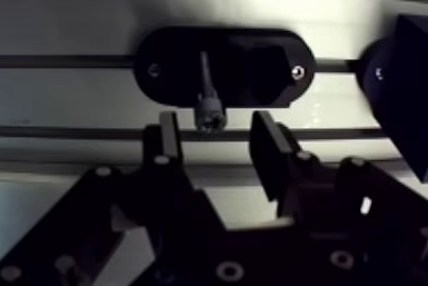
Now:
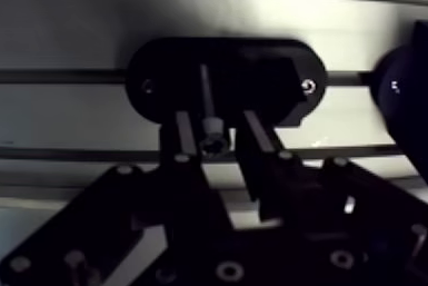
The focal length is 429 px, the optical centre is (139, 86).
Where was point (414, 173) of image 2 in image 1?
[397, 154]
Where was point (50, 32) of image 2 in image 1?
[65, 22]
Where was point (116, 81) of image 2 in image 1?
[124, 66]
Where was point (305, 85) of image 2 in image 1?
[295, 71]
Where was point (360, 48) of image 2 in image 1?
[347, 38]
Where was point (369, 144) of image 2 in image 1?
[356, 126]
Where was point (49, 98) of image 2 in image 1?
[63, 81]
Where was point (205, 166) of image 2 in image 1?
[204, 144]
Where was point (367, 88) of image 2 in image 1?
[353, 75]
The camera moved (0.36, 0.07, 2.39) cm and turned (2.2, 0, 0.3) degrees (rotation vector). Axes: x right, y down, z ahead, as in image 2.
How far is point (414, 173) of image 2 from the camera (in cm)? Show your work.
In image 1: (397, 154)
Lens distortion: too large to triangulate
Depth ~ 24.5 cm
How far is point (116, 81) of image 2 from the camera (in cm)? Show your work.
In image 1: (124, 66)
Lens distortion: small
Corrected for the turn = (124, 66) rotated by (-2.2, 0, -0.3) degrees = (124, 83)
Shift in x = 124 - 116 = 8 px, too small to triangulate
Depth ~ 22.3 cm
